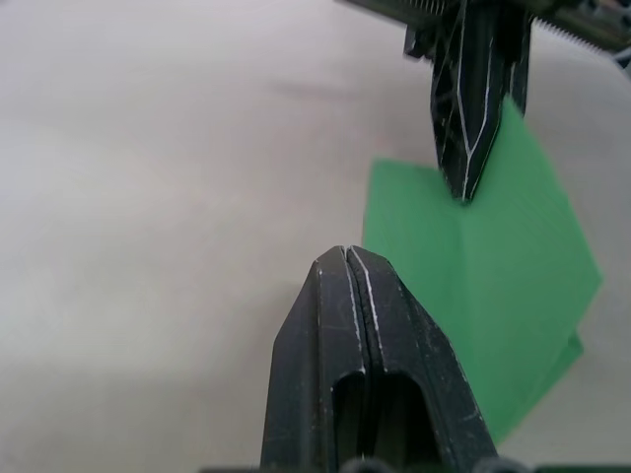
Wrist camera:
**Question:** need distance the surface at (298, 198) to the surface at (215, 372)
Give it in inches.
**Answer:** 2.8 in

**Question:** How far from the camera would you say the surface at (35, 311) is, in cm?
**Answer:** 11.4 cm

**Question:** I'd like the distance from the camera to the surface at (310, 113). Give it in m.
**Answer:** 0.187 m

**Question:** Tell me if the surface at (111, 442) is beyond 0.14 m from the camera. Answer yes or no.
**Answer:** no

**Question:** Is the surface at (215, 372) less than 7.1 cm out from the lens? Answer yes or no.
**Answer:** no

